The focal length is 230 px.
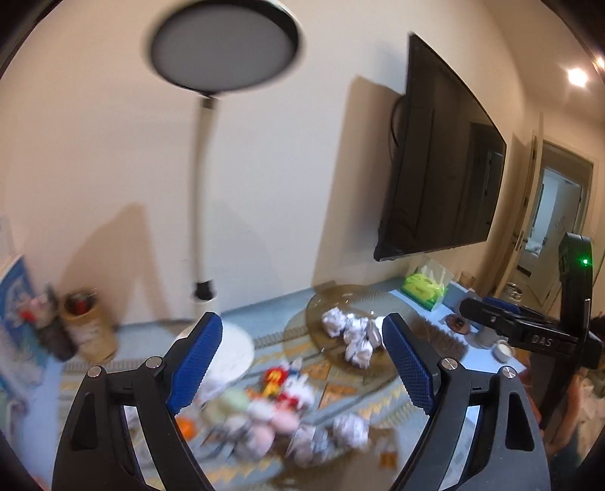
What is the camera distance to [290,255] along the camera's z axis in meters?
0.513

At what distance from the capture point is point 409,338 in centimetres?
8.8

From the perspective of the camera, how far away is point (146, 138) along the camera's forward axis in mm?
273

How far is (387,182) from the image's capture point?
1.834ft

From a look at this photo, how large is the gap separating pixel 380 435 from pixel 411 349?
33.7cm

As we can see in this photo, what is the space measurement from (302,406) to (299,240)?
33.3 cm

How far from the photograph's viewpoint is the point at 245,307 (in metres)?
0.513

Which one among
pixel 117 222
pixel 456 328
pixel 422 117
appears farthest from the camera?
pixel 456 328

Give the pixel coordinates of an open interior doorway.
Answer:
(555, 223)

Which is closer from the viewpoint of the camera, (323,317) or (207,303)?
(207,303)

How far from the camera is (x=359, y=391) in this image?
0.361 metres

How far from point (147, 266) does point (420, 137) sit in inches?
24.17

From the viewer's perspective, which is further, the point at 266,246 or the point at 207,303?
the point at 266,246

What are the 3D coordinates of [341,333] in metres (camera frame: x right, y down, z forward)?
(0.091, 0.179, 0.484)

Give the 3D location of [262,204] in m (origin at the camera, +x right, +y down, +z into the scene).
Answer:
(-0.071, -0.090, 0.427)

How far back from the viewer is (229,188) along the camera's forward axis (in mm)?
383

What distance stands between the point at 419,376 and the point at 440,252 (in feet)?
3.393

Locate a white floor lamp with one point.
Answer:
(200, 170)

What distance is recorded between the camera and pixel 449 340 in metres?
0.464
